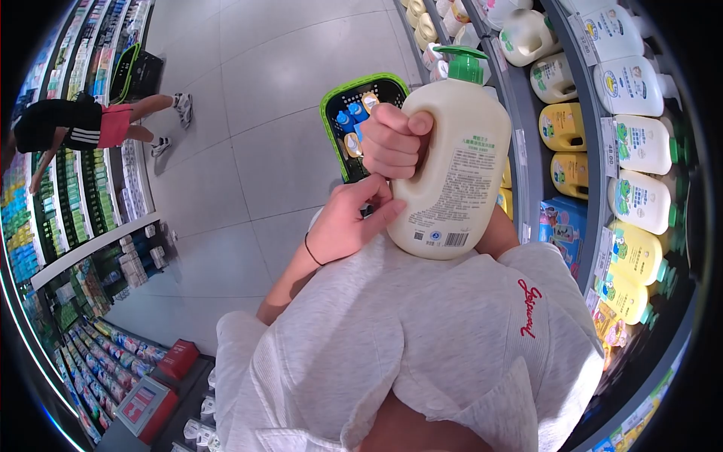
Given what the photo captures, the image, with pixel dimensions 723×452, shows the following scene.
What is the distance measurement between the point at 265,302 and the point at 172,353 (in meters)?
2.734

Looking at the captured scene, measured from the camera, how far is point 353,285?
24.5cm

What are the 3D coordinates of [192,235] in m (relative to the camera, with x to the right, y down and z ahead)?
(-1.296, 0.097, 1.569)

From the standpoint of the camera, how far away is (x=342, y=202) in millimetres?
237

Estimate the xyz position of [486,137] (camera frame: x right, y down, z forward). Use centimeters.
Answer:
(12.5, -8.0, 17.6)

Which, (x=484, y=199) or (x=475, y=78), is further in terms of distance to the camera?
(x=484, y=199)

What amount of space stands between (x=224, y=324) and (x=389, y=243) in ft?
0.899

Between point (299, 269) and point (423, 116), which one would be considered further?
point (299, 269)

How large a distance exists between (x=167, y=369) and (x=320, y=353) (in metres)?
2.571

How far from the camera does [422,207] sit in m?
0.234

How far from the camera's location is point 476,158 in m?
0.189

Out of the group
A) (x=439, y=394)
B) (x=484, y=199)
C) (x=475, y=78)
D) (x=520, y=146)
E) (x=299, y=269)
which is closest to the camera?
(x=439, y=394)

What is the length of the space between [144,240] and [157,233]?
0.497 feet

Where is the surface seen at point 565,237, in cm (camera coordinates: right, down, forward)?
(58.0, 3.6, 42.6)

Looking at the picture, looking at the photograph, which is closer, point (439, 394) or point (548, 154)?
point (439, 394)

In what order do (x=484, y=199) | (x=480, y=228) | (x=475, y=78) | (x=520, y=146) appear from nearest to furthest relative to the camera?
(x=475, y=78) < (x=484, y=199) < (x=480, y=228) < (x=520, y=146)

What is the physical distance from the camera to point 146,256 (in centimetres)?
137.7

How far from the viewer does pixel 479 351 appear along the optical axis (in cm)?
14.9

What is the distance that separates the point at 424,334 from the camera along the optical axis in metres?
0.167

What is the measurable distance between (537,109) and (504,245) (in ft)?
1.671

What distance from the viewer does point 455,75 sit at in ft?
0.558

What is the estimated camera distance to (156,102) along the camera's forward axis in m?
0.796

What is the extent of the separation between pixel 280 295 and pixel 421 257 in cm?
20.3
